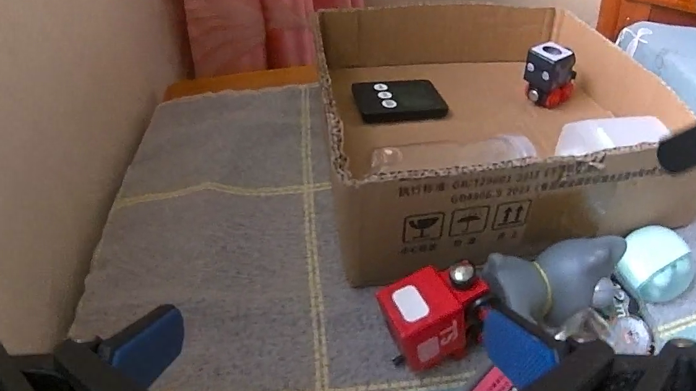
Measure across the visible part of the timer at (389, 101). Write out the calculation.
Real span ≈ 7.2 cm
Edges: (354, 103), (444, 100)
Span in pixels = √((444 − 354)² + (103 − 100)²) = 90 px
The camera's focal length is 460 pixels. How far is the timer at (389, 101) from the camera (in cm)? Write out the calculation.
Depth = focal length × real span / span in pixels = 460 × 7.2 / 90 = 36.8 cm
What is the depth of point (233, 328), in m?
0.233
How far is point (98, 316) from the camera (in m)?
0.234
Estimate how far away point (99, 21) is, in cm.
31.7
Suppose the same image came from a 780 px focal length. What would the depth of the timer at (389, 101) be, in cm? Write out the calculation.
Depth = focal length × real span / span in pixels = 780 × 7.2 / 90 = 62.4 cm
